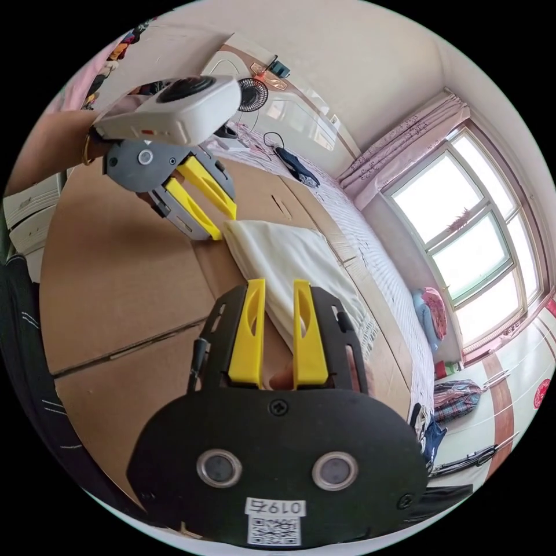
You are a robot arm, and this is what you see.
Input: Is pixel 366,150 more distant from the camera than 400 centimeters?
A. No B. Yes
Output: A.
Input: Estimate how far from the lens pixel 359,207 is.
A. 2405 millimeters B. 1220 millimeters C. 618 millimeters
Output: A.
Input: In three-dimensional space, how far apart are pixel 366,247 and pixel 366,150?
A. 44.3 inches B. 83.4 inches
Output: B.
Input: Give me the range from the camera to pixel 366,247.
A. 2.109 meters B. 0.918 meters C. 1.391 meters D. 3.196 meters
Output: C.
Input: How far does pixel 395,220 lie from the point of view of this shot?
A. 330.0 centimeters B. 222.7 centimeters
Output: B.
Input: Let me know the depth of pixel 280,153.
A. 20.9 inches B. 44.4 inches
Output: B.
